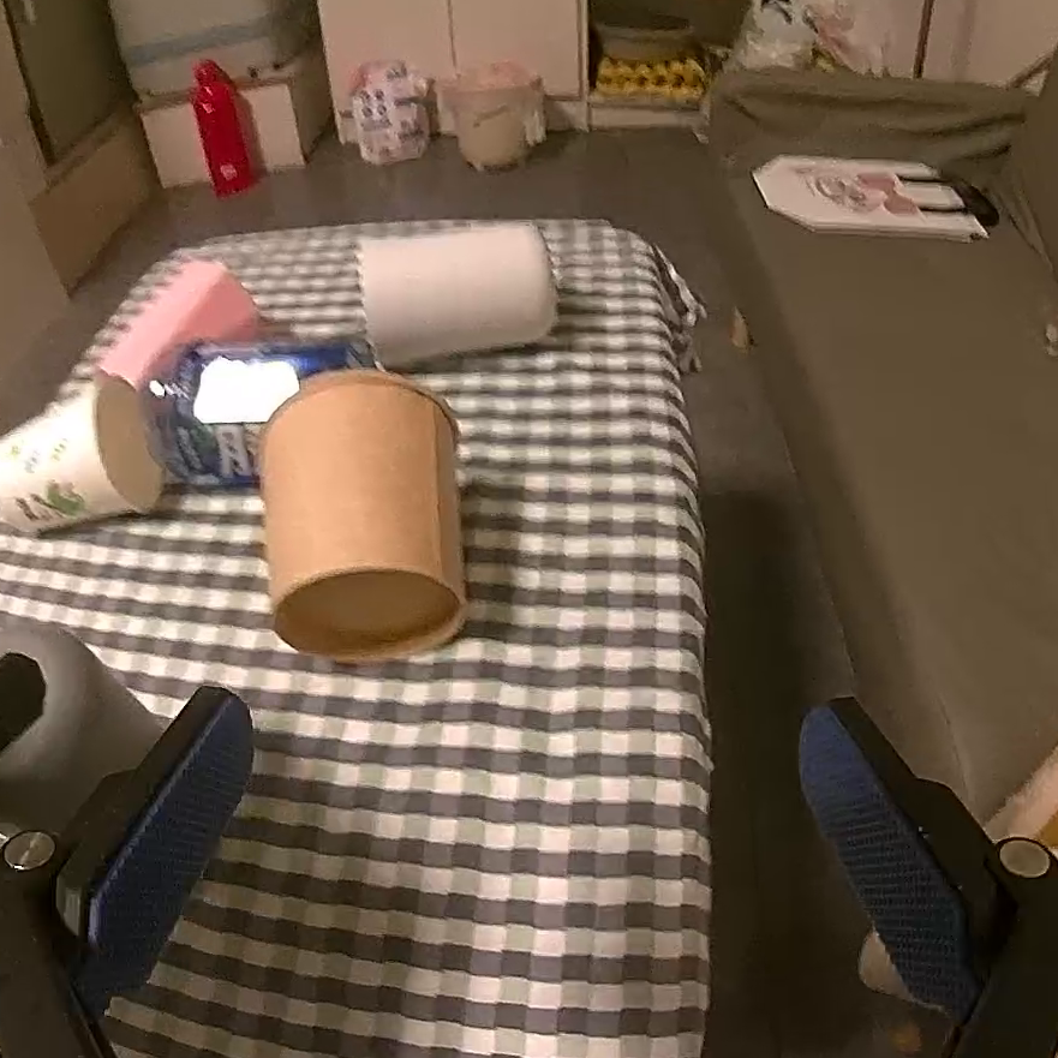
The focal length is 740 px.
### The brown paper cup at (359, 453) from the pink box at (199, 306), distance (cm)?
Around 20.0 centimetres.

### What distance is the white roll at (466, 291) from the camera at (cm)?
Around 37.9 centimetres.

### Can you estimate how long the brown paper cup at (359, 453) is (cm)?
Around 11.7 centimetres.

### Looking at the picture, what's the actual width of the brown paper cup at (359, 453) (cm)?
Around 7.5 centimetres.

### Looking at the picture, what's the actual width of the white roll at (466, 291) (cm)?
Around 6.6 centimetres.

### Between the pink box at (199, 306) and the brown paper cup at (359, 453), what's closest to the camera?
The brown paper cup.

